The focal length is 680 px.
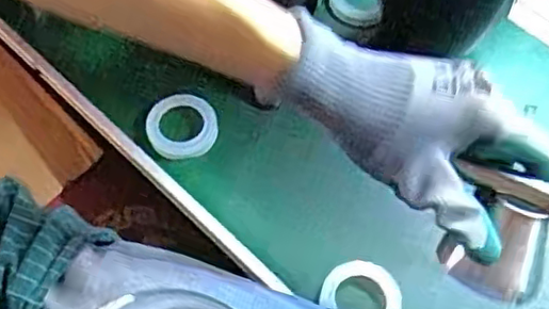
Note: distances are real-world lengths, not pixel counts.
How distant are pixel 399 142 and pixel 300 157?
210 mm

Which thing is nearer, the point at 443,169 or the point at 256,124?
the point at 443,169

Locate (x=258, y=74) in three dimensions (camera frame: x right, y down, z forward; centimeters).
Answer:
(-0.9, -4.4, 37.7)

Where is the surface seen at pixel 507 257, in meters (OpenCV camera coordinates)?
(0.132, 0.058, 0.387)

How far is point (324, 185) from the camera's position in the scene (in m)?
0.561

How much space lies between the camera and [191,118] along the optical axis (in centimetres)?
57.0

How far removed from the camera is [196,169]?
1.879 feet

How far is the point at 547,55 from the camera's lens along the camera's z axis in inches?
24.04

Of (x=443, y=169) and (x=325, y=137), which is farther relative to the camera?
(x=325, y=137)

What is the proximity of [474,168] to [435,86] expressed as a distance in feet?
0.190

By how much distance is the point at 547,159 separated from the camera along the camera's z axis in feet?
1.230

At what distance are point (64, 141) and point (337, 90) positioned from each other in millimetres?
346

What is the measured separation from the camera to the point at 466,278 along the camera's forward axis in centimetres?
39.5

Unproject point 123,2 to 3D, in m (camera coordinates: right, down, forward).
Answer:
(-0.082, -0.082, 0.370)

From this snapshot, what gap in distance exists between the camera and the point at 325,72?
36.8 cm

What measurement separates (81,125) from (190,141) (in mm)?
128

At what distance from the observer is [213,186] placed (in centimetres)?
56.6

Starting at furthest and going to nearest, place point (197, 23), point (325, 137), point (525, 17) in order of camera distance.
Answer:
point (525, 17) > point (325, 137) > point (197, 23)

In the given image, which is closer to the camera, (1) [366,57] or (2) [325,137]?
(1) [366,57]

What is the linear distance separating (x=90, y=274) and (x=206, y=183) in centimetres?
15.6

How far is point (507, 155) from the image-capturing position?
37.9cm

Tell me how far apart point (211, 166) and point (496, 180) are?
0.851ft

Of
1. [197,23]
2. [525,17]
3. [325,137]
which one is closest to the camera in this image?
[197,23]
